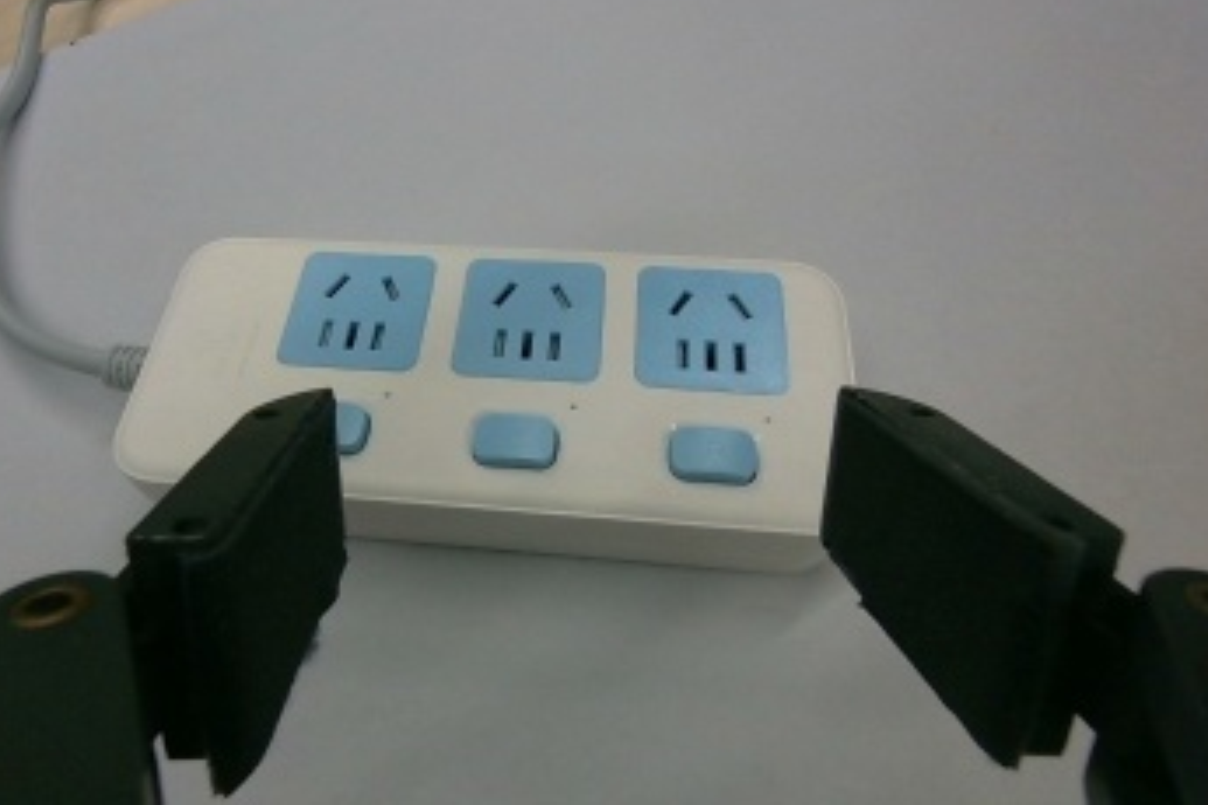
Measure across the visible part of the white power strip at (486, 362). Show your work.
Physical span ~ 7.3 cm
Edges: (472, 543), (496, 250)
Span in pixels = sqrt((496 - 472)**2 + (543 - 250)**2) = 294 px
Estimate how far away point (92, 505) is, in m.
0.197
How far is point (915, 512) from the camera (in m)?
0.083
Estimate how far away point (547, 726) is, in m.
0.165
